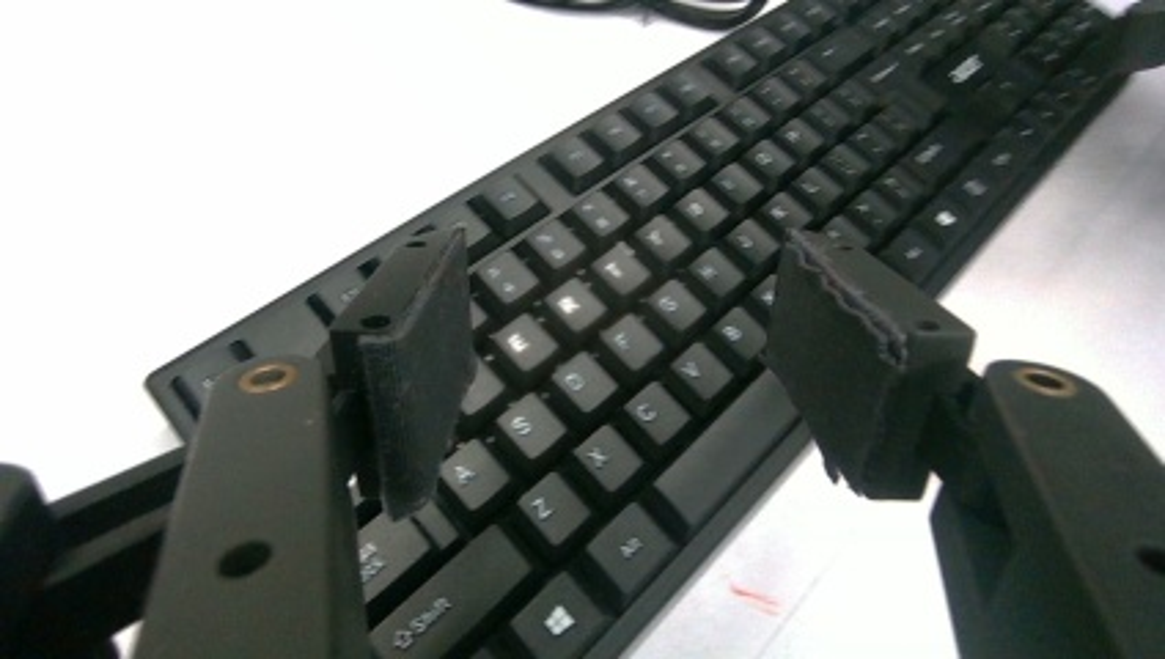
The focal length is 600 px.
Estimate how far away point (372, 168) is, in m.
0.210
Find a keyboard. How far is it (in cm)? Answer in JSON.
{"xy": [866, 122], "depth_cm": 23.2}
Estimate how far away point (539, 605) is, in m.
0.136
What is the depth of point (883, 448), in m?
0.085
